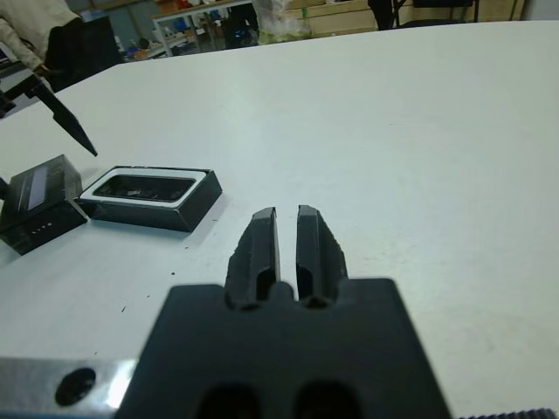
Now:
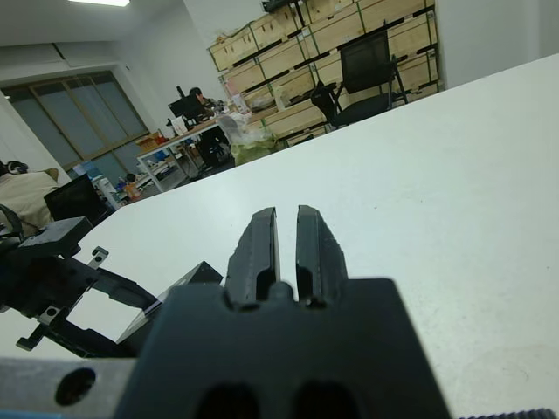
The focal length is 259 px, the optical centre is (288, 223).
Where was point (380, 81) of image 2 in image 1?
[454, 4]
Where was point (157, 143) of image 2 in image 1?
[178, 7]
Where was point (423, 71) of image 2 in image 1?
[507, 5]
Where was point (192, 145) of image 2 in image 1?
[218, 22]
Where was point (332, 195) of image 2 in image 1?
[348, 100]
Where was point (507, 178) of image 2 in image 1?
out of view
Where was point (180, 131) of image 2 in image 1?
[207, 0]
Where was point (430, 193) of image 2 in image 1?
[465, 122]
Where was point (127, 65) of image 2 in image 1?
out of view
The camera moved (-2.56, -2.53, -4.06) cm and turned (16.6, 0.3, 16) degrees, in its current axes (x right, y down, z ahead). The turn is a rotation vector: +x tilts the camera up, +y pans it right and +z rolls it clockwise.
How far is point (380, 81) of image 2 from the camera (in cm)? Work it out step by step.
Same point in image 1: (454, 4)
Lens distortion: too large to triangulate
Depth: about 212.7 cm
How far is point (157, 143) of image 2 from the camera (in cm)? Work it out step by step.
Same point in image 1: (178, 7)
Lens distortion: small
Without the rotation = (178, 7) rotated by (-16.6, -0.3, -16) degrees = (155, 141)
Disparity in x = 155 - 157 = -2 px, too small to triangulate
Depth: about 359.6 cm
